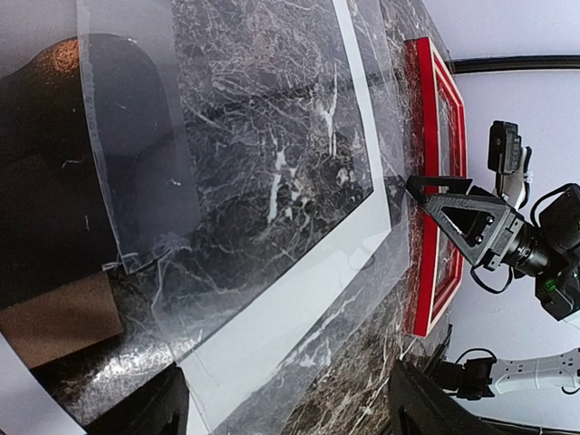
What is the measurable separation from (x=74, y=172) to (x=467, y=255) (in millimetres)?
299

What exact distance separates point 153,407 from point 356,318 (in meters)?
0.209

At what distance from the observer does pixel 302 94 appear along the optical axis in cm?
17.5

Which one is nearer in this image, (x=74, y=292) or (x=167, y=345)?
(x=74, y=292)

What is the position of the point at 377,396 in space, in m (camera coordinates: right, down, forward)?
(0.113, 0.212, 0.317)

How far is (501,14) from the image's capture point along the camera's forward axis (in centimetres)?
44.1

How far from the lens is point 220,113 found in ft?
0.432

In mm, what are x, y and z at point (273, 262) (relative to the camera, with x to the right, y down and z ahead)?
(-5, 23, 165)

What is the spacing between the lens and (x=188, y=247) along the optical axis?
0.124 metres

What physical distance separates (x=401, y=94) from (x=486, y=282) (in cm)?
63.3

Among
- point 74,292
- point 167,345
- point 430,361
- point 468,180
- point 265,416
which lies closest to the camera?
point 74,292

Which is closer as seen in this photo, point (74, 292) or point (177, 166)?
point (74, 292)

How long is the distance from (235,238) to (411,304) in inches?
12.65

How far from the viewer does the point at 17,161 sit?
7.0cm

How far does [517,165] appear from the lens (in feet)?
0.821

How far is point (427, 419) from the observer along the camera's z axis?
0.062 m

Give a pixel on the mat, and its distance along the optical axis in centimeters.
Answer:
[299, 289], 18.4 centimeters

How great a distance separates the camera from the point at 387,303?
303mm
